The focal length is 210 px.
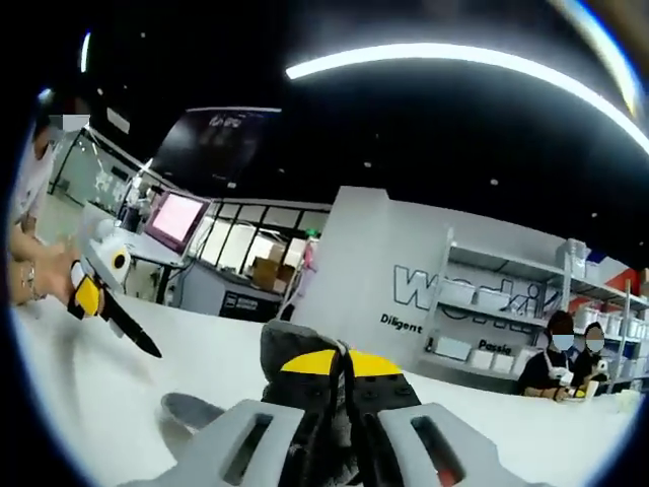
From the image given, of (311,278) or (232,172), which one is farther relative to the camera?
(311,278)

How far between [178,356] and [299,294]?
8.198 ft

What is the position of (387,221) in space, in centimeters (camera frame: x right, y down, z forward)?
(69.3, -42.7, 281.4)

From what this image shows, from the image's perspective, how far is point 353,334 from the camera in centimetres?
250.8

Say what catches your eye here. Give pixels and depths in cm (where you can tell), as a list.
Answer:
- towel [287, 343]
- pink-lit monitor [178, 219]: 64.2 cm

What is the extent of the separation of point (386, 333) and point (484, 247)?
1.633 metres

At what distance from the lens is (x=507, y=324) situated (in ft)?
5.987

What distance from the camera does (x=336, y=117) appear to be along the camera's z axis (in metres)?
2.014

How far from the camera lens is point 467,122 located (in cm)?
141.7

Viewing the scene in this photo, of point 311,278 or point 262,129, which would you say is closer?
point 262,129

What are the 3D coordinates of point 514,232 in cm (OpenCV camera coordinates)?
(233.8, -27.1, 209.1)

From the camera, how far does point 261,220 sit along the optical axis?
442.3cm

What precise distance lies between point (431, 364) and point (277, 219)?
12.283 feet

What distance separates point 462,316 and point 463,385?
2.708 feet

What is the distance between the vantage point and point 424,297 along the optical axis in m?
2.373

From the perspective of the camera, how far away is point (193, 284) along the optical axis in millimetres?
2133

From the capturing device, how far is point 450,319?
215.1cm

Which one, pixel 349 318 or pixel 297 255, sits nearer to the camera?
pixel 349 318
